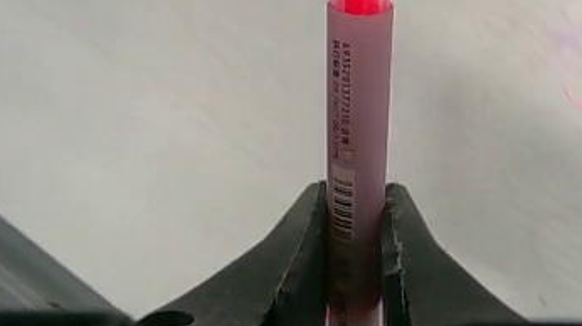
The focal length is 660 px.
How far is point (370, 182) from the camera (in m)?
0.120
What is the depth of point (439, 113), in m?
0.235
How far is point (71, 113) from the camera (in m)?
0.278
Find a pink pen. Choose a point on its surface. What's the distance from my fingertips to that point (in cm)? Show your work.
Where the fingertips would meet: pixel (357, 202), depth ≈ 14.9 cm
Pink pen: pixel (360, 5), depth ≈ 10.3 cm
Ahead = object depth - fingertip depth = 10.3 - 14.9 = -4.6 cm
Right of the fingertips ≈ 0.2 cm
Down from the fingertips ≈ -3.6 cm
Straight-line distance = √(ahead² + right² + down²) = √((-4.6)² + 0.2² + (-3.6)²) = 5.8 cm
